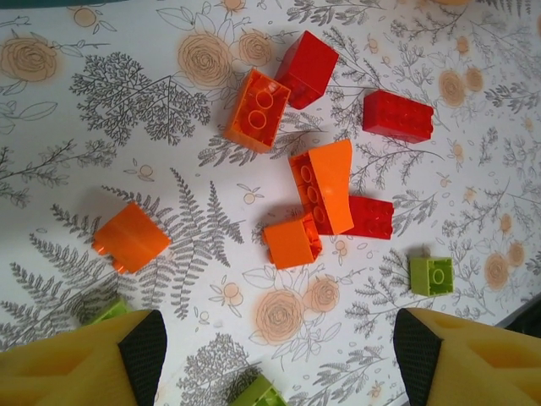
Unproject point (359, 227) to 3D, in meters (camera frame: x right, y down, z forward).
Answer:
(0.068, 0.019, 0.259)

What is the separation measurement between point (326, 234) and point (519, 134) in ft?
1.019

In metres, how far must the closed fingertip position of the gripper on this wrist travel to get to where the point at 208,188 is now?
0.152

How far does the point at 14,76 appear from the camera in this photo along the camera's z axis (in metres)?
0.188

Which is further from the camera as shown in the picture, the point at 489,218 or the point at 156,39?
the point at 489,218

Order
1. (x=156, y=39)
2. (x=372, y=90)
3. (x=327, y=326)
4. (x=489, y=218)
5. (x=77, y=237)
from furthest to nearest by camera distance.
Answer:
1. (x=489, y=218)
2. (x=372, y=90)
3. (x=327, y=326)
4. (x=156, y=39)
5. (x=77, y=237)

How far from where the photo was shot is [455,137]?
34.0 cm

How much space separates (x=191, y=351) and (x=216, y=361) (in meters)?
0.020

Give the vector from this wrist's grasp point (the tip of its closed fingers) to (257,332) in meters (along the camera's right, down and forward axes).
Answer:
(-0.013, 0.059, 0.145)

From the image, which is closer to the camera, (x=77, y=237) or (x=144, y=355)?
(x=144, y=355)

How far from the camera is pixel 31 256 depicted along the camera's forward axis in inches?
7.32

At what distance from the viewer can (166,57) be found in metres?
0.224

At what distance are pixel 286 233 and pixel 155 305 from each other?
9.8 centimetres

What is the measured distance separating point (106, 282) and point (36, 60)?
0.138 meters

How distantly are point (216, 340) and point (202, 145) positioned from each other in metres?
0.136

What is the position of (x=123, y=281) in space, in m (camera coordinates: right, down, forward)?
(-0.093, 0.048, 0.205)

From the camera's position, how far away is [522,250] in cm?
37.6

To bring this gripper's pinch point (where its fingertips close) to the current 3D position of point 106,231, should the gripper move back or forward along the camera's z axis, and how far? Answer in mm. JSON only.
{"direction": "forward", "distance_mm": 88}

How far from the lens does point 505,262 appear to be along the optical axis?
14.22 inches

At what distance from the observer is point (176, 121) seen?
0.736 feet

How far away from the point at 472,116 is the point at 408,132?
12.3cm

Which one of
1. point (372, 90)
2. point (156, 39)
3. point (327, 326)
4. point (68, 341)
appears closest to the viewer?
point (68, 341)

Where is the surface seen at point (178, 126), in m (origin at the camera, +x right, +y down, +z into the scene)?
(-0.065, -0.053, 0.225)

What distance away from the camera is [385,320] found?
287 millimetres

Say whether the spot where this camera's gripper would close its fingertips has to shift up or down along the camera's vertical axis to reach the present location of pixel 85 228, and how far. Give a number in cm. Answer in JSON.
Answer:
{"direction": "up", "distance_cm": 1.9}

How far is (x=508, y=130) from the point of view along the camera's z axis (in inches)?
14.96

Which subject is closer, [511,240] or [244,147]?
[244,147]
